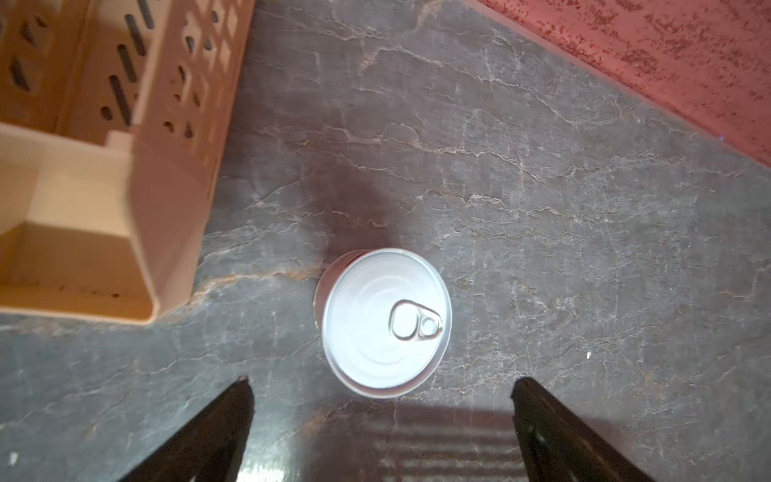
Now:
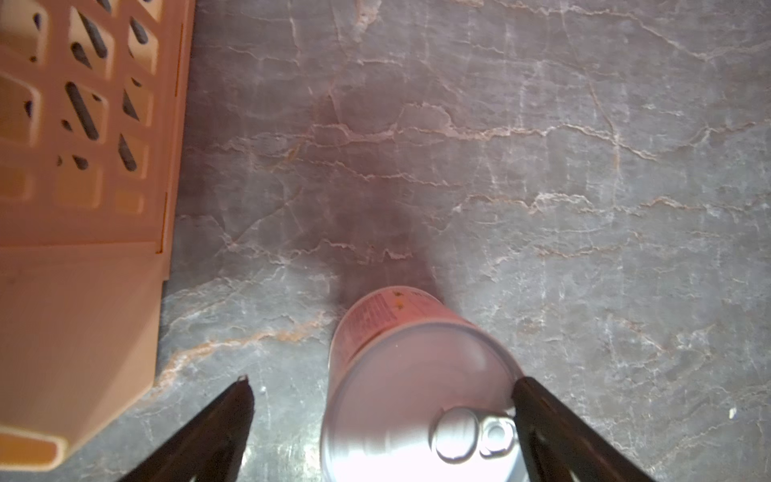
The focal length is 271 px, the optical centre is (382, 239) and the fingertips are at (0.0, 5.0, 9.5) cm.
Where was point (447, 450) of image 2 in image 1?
[399, 331]
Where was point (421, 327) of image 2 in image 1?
[390, 253]
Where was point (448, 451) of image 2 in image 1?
[400, 332]
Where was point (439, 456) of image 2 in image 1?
[394, 334]
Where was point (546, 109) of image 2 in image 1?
[479, 140]
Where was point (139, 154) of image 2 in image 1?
[210, 124]
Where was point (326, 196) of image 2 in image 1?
[331, 177]
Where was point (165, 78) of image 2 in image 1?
[229, 77]
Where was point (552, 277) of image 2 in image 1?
[479, 251]
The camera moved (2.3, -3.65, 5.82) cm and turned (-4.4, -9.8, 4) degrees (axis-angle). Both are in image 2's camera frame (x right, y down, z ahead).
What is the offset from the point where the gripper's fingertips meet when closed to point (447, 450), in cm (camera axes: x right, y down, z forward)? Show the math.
Match in image 1: (399, 331)
Lens distortion: small
Corrected for the turn = (399, 331) rotated by (4.4, 9.8, -4) degrees = (451, 307)
Disparity in y = 307 - 450 = -143 px
Pixels from centre = 307 - 239 = 68 px
Depth = (focal length * move down - pixels from centre * move ahead) / disparity = (271 * (-3.65) - 68 * 5.82) / (-143) = (-989.15 - 395.76) / (-143) = -1384.91 / (-143) = 9.7 cm
Right of the camera ~ 2.3 cm
Down from the camera ~ 7.1 cm
Offset = (right, down, depth) - fingertips = (2.3, 7.1, 9.7) - (0.0, 5.0, 9.5) = (2.3, 2.1, 0.2) cm
Would closing now pinch that exact spot? no
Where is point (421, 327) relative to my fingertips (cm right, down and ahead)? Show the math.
Match in image 1: (390, 253)
Lens distortion: small
Corrected for the turn = (390, 253) rotated by (4.4, 9.8, -4) degrees = (437, 230)
Disparity in y = 230 - 327 = -97 px
Pixels from centre = 230 - 239 = -9 px
Depth = (focal length * move down - pixels from centre * move ahead) / disparity = (271 * (-3.65) - (-9) * 5.82) / (-97) = (-989.15 - (-52.38)) / (-97) = -936.77 / (-97) = 9.7 cm
Right of the camera ~ 1.4 cm
Down from the camera ~ 2.9 cm
Offset = (right, down, depth) - fingertips = (1.4, 2.9, 9.7) - (0.0, 5.0, 9.5) = (1.4, -2.1, 0.2) cm
Would closing now pinch that exact spot? no
